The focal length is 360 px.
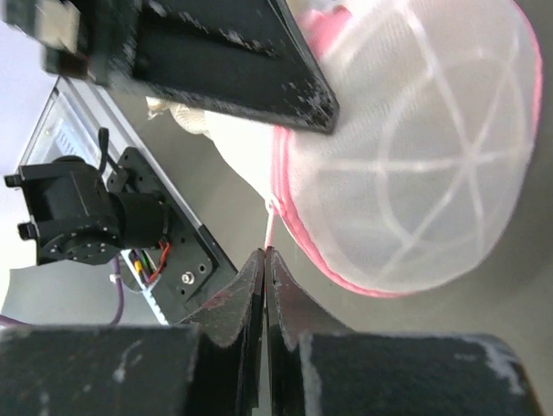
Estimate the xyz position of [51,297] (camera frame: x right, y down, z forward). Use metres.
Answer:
(-0.352, 0.140, 0.552)

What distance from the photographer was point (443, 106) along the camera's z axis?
153 millimetres

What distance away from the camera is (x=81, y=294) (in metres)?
0.51

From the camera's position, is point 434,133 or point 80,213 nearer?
point 434,133

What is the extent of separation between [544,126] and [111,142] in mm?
463

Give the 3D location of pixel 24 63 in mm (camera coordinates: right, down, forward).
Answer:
(-358, -205, 499)

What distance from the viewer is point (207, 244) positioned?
38.4 cm

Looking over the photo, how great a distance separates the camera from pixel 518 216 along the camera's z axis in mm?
240

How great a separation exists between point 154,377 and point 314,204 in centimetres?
12.5

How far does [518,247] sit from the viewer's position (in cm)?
24.0

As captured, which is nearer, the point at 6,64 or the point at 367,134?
the point at 367,134

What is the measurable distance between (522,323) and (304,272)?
0.17 m

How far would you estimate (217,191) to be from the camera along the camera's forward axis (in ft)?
1.24

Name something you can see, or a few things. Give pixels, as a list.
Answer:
- thin pink pull strand [269,226]

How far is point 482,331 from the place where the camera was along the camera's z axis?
25.1cm

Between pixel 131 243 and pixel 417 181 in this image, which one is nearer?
pixel 417 181

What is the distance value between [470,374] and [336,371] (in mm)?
12

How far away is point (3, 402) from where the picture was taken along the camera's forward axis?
29mm
